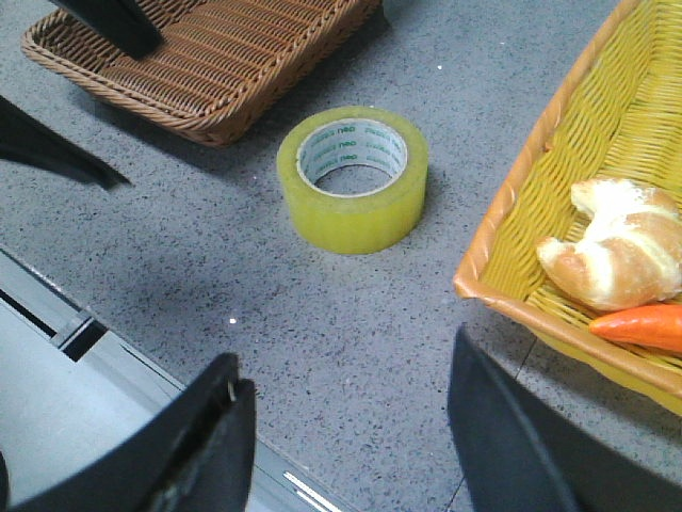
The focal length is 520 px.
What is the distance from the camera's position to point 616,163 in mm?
413

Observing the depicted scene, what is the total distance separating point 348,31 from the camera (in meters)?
0.525

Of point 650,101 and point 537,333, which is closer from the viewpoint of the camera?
point 537,333

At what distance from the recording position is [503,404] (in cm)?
8.6

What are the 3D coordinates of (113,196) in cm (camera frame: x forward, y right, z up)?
(44.4, -18.8, 3.9)

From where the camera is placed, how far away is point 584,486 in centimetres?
6.4

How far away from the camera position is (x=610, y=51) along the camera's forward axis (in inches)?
16.38

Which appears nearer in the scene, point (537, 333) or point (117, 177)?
point (117, 177)

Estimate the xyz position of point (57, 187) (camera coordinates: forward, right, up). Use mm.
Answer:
(456, -242, 49)

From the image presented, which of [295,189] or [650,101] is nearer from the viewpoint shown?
[295,189]

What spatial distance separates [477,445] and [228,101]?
0.361 metres

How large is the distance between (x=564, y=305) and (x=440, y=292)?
78 millimetres

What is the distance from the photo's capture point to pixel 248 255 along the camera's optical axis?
0.398 metres

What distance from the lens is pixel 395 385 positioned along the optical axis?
329 millimetres

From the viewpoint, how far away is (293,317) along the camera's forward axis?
0.364m

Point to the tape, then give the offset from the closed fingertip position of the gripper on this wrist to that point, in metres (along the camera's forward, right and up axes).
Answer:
[354,208], offset (0.240, 0.008, 0.056)

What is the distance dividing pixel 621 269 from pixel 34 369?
4.108 feet

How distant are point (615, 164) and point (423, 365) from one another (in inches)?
8.91
